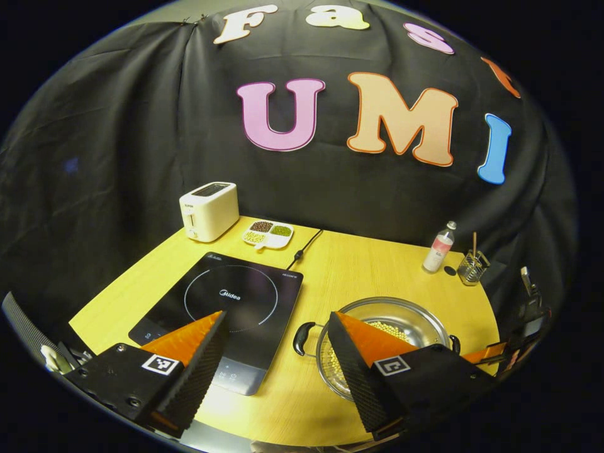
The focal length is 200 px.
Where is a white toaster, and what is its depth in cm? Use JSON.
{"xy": [209, 211], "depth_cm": 56.4}
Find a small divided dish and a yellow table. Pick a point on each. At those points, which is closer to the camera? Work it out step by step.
Small divided dish: pixel (268, 234), depth ≈ 65.4 cm
Yellow table: pixel (374, 270), depth ≈ 50.9 cm
Depths: 50.9 < 65.4
Closer: yellow table
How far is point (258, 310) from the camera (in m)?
0.344
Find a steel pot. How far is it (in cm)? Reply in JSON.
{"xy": [411, 318], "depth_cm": 30.0}
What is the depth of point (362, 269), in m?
0.517
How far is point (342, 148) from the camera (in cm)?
52.2
